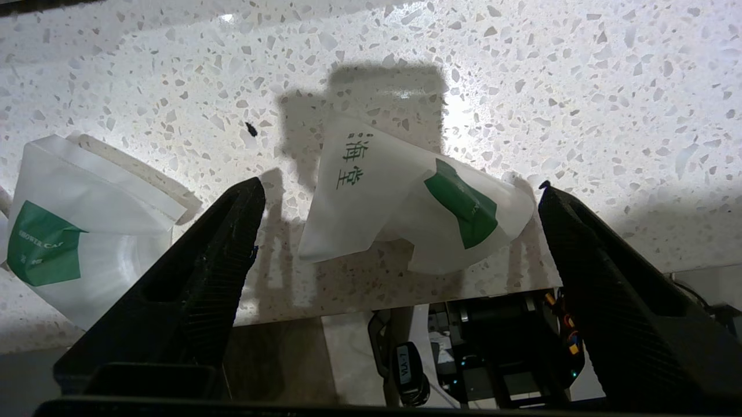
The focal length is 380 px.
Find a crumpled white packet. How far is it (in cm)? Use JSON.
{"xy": [406, 203], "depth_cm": 11.7}
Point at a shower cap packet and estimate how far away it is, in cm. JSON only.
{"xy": [58, 243], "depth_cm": 13.3}
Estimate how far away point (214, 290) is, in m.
0.092
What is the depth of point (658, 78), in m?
0.141
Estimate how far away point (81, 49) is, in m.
0.153
